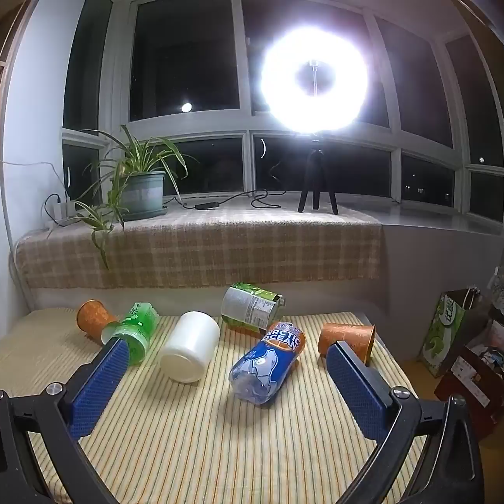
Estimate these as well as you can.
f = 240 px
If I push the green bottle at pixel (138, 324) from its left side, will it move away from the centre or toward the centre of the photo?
toward the centre
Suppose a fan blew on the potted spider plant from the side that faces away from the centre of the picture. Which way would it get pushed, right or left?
right
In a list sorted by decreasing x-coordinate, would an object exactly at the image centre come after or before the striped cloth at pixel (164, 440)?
before
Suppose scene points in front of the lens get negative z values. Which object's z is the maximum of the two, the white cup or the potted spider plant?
the white cup
